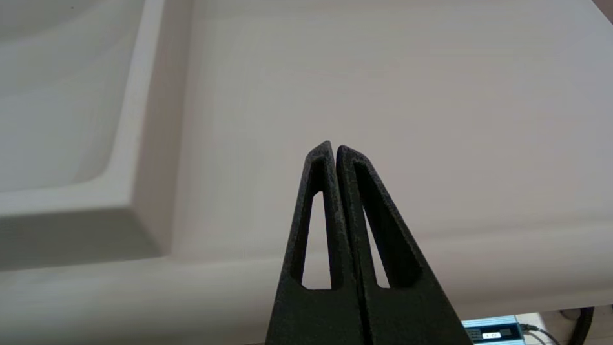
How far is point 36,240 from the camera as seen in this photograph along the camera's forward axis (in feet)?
0.654

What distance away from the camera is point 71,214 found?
18.6 centimetres

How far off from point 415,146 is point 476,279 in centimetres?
10.5

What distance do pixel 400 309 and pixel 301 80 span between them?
29.1cm

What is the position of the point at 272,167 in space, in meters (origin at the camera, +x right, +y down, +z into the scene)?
(-0.023, -0.003, 0.287)

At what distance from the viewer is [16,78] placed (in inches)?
15.60

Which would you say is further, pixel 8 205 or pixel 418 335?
pixel 8 205

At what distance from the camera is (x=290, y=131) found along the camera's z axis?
310mm

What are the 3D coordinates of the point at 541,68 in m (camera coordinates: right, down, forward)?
(0.197, -0.087, 0.347)

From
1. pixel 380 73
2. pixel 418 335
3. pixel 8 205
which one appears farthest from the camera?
pixel 380 73

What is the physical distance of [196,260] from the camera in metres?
0.232

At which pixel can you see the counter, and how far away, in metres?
[441, 71], 0.350 metres

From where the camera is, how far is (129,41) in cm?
40.4

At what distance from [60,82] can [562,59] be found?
1.474 ft

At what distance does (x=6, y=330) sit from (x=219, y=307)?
0.358ft

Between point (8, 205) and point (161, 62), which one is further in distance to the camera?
point (161, 62)

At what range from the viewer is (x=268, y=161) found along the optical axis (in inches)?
11.46

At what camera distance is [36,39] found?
17.07 inches
